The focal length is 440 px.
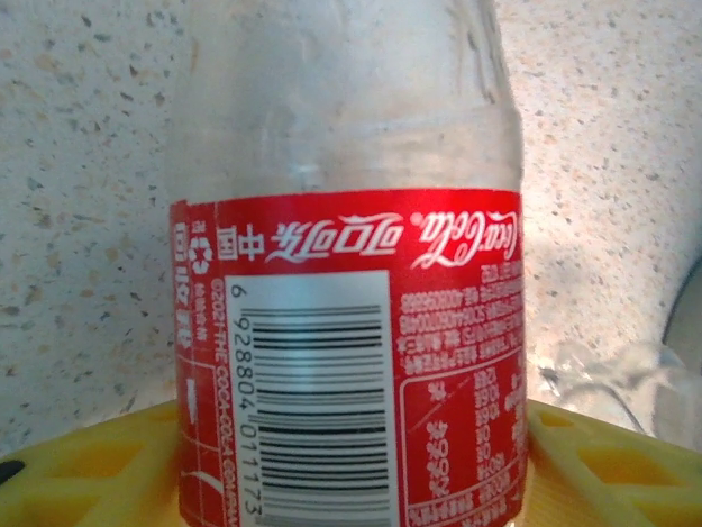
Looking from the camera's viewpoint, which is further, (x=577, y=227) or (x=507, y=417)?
(x=577, y=227)

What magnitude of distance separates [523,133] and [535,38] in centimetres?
4.1

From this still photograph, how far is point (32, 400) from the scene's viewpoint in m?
0.095

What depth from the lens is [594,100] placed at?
7.42 inches

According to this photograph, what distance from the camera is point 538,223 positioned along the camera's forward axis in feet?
0.557

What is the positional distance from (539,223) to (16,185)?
165 mm

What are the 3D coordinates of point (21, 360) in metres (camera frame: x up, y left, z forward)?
(-0.021, 0.072, 0.095)

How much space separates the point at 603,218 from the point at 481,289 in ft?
0.518

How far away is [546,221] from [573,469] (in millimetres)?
127

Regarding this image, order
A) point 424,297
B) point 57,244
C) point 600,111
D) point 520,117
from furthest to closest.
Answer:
point 600,111, point 520,117, point 57,244, point 424,297

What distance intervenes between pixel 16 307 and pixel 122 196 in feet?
0.108

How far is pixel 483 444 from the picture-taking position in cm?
6.2

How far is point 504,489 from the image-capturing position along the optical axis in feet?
0.214

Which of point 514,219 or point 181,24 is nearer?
point 514,219

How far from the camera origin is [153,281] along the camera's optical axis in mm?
107

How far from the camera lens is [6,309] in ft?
0.308

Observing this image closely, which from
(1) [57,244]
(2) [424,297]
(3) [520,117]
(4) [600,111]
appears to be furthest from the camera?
(4) [600,111]

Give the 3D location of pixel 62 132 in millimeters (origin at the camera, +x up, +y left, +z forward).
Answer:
(30, 66, 99)

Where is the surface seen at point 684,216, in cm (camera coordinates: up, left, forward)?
(2.4, -17.0, 21.9)

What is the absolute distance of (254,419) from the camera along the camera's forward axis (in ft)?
0.191

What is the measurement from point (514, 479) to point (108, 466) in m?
0.066

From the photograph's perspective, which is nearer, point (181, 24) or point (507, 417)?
point (507, 417)

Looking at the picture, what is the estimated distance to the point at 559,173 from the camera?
0.578 feet
